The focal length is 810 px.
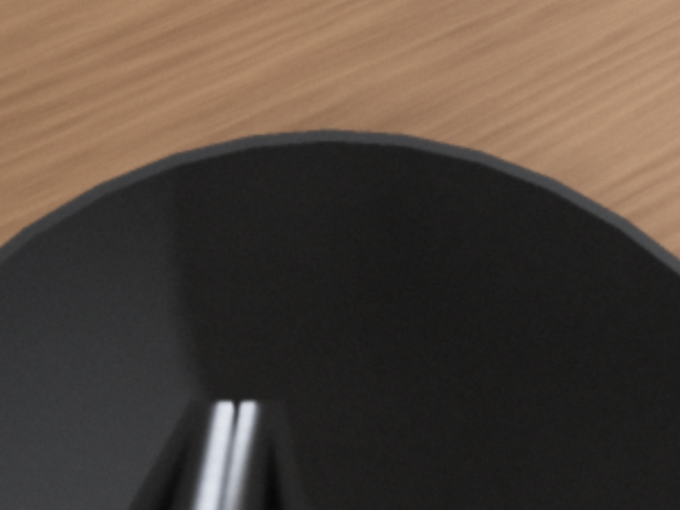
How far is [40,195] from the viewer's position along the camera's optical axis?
23.6 centimetres

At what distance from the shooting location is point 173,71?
0.837 ft

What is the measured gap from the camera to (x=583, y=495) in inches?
7.83

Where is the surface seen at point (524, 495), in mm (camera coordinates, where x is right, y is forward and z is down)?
(45, 205, 59)

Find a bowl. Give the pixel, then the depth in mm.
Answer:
[444, 449], 210 mm

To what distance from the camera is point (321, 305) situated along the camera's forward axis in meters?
0.207

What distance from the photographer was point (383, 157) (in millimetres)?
182

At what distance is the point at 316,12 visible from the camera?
0.877ft

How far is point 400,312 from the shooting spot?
20.7 cm

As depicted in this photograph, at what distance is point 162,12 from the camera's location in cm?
26.4

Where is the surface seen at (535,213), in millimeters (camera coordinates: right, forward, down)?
(44, 183, -10)
